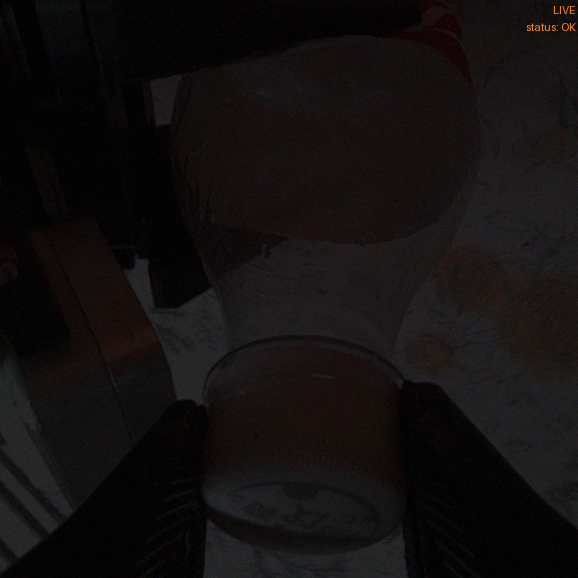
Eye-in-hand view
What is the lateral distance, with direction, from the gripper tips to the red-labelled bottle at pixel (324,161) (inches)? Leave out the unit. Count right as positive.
0.2
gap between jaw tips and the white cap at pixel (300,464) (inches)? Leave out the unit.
0.8
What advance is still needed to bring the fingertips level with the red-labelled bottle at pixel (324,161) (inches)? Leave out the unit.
1.4
